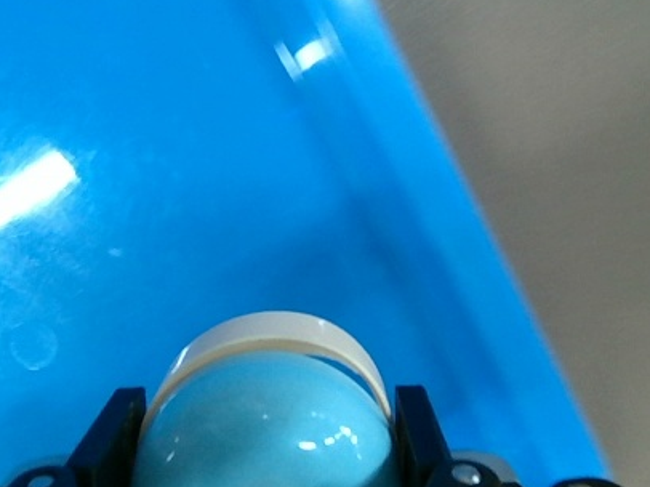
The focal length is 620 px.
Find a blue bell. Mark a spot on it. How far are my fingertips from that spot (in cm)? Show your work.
Where the fingertips would meet: at (268, 412), depth ≈ 16.4 cm
Blue bell: at (268, 468), depth ≈ 11.2 cm
Ahead = object depth - fingertip depth = 11.2 - 16.4 = -5.2 cm
Right of the fingertips ≈ 0.3 cm
Down from the fingertips ≈ -0.8 cm
Distance = √(ahead² + right² + down²) = √((-5.2)² + 0.3² + (-0.8)²) = 5.3 cm
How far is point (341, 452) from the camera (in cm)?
11.5
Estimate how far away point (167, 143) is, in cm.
18.2
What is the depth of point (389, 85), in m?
0.152
